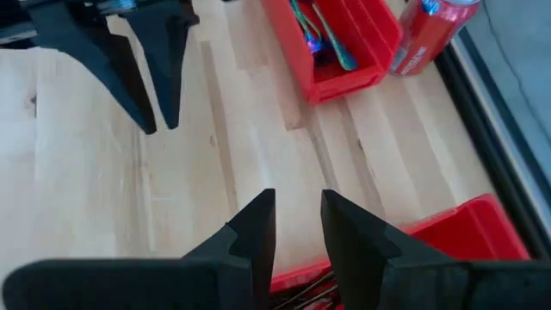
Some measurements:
gripper advance to level with the long red bin located at (469, 232) (centimeters): 11.8
the long red bin located at (469, 232) offset from gripper (L/R) (centimeters; count left as positive): -16.9
left-right and up-down from the tool axis to the red soda can (centimeters; use signs: + is left and up): -15.3, +8.5
tool tip to the red soda can along axis (centimeters): 22.1
